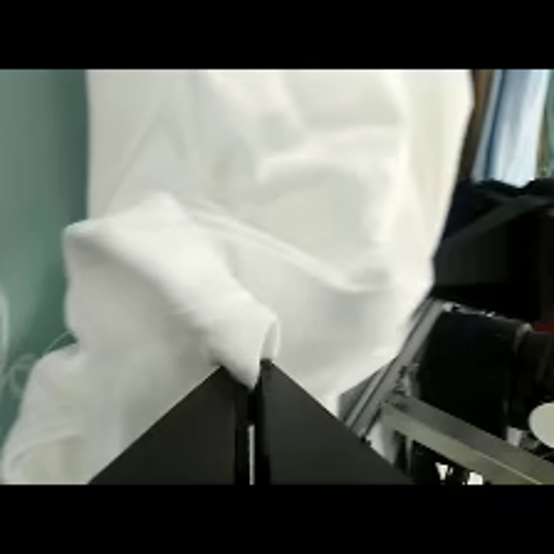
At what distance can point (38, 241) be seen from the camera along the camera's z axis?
185 millimetres

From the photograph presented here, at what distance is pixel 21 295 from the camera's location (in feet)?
0.597

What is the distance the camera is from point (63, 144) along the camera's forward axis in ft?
0.619

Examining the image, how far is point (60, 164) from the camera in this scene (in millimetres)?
189

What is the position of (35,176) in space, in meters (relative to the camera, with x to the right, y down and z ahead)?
(-0.068, -0.034, 0.182)

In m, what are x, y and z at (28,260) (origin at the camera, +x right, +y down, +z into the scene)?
(-0.071, -0.008, 0.183)

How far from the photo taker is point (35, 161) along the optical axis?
0.181 m

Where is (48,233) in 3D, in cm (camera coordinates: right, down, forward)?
(-6.6, -1.7, 18.8)

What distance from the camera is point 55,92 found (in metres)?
0.184

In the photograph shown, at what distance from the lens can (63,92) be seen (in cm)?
18.7

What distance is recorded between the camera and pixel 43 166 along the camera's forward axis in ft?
0.603

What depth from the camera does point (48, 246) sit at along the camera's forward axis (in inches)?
7.40
